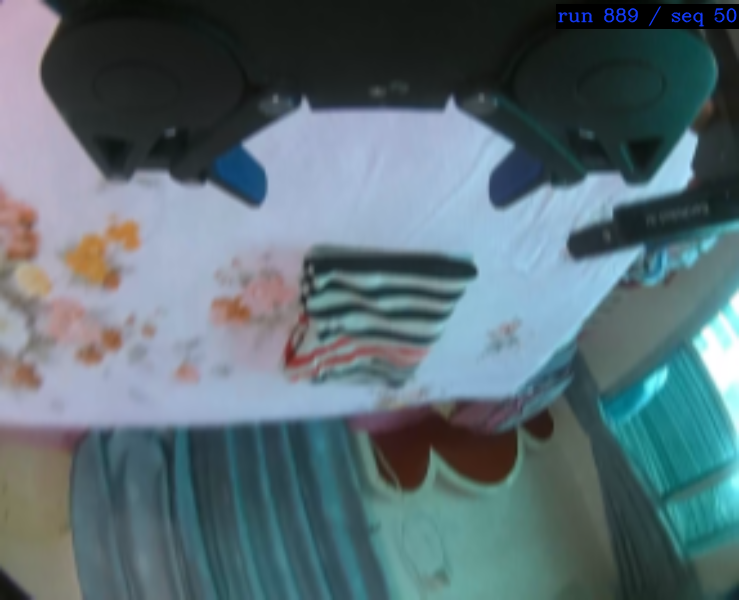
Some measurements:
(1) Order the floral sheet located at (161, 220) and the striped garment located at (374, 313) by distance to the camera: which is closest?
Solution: For the floral sheet located at (161, 220) versus the striped garment located at (374, 313), closer to the camera is the floral sheet.
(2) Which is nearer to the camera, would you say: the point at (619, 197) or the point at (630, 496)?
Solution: In this photo, of the point at (619, 197) and the point at (630, 496), the one closer to the camera is the point at (619, 197).
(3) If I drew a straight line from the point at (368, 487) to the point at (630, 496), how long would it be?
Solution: The segment joining the point at (368, 487) and the point at (630, 496) has a length of 160.6 cm.
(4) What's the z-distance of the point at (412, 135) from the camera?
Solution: Along the camera's viewing axis, the point at (412, 135) is 28.5 cm out.
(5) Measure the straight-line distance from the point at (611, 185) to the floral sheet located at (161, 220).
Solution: The 3D distance between the point at (611, 185) and the floral sheet located at (161, 220) comes to 56.7 cm.
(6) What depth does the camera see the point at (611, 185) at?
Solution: As far as I can tell, the point at (611, 185) is 40.4 cm from the camera.
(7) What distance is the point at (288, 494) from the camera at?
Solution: From the viewpoint of this photo, the point at (288, 494) is 136.0 cm away.
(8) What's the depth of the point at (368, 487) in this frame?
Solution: The distance between the lens and the point at (368, 487) is 153.8 cm.
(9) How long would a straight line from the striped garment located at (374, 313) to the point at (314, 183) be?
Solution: The direct distance between the striped garment located at (374, 313) and the point at (314, 183) works out to 19.6 cm.
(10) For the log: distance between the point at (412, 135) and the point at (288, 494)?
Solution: A string stretched from the point at (412, 135) to the point at (288, 494) would measure 161.1 cm.
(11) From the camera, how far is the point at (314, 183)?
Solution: The estimated depth of the point at (314, 183) from the camera is 29.7 cm.
